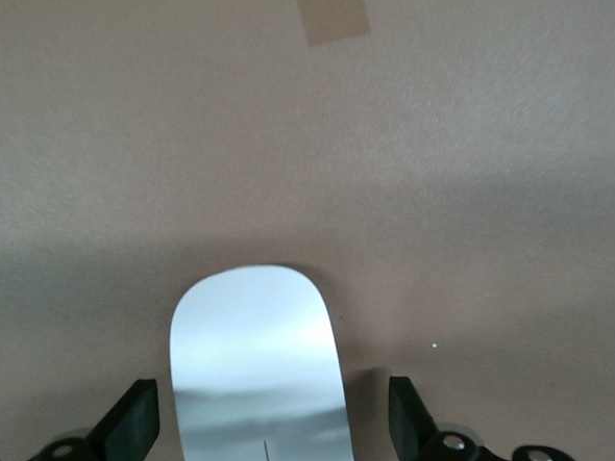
(1) Tell me how far into the scene the mouse at (256, 375) sits, measured from the camera. In cm, please. Digits only.
Solution: 14.1
(2) Quick one: depth of the spot at (177, 117), in cm? Digits only.
Solution: 14.2
(3) Along the viewing direction, how far away is the spot at (119, 323), in cm? Digits only.
Solution: 14.7
(4) At what distance from the camera does the spot at (207, 282) appear, in cm? Digits only.
Solution: 14.2
